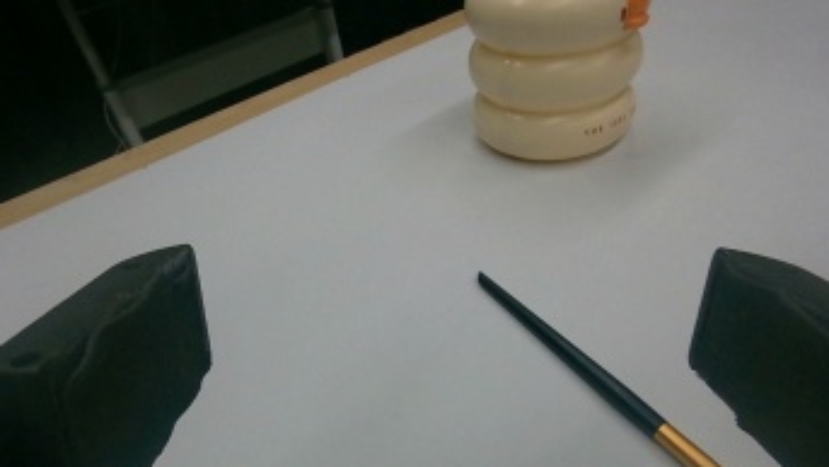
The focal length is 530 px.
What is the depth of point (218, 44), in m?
1.75
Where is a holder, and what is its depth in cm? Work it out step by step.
Pixel: (554, 81)
Endpoints: (472, 81), (632, 81)
Size in pixels = 632 - 472 = 160 px
Physical size ≈ 9.2 cm
Distance = focal length * physical size / size in pixels = 530 * 9.2 / 160 = 30.5 cm
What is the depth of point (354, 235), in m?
0.30
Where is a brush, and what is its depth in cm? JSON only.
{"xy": [612, 395], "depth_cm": 19.7}
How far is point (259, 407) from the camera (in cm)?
21.8
